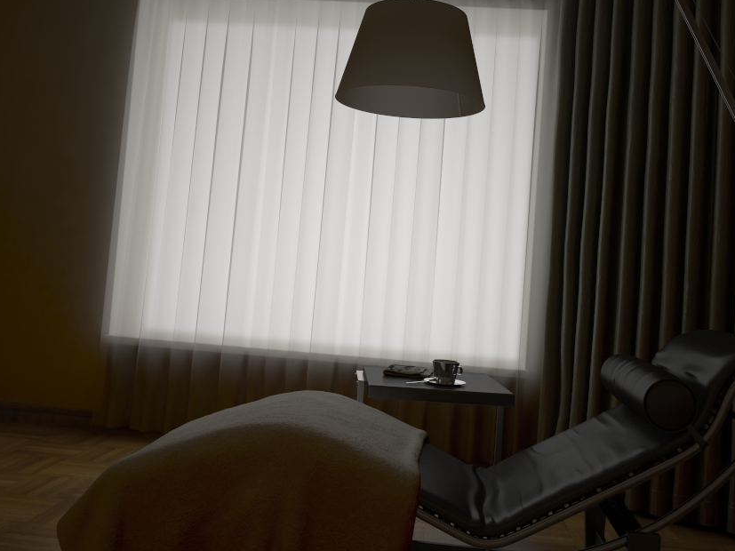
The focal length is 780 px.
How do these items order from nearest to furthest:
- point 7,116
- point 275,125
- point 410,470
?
point 410,470, point 275,125, point 7,116

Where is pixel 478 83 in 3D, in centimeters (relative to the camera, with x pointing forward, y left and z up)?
(224, -32, 56)

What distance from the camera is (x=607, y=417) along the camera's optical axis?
7.65 feet

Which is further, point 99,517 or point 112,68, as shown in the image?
point 112,68

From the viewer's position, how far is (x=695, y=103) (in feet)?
10.0

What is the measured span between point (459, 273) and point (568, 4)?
52.8 inches

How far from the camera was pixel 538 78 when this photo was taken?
3.68 metres

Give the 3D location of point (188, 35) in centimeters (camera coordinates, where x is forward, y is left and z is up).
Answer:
(388, 89, 120)

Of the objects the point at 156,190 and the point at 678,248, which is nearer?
the point at 678,248

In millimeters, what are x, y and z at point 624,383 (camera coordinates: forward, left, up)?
(2075, -677, -284)

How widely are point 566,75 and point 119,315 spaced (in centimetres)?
242

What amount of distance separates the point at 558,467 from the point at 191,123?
2.59m

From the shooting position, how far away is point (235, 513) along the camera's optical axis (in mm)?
1944

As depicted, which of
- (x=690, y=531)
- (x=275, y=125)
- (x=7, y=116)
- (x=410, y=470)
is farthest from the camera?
(x=7, y=116)

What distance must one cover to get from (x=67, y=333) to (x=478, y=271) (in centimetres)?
209

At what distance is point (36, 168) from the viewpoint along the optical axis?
4.06 meters

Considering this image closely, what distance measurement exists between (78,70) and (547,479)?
3206mm

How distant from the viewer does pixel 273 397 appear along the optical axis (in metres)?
2.45

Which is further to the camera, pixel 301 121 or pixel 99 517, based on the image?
pixel 301 121

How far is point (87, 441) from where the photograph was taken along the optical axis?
12.4ft

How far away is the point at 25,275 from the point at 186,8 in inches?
62.6

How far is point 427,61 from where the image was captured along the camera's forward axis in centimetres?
213

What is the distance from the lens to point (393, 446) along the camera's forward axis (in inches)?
83.6
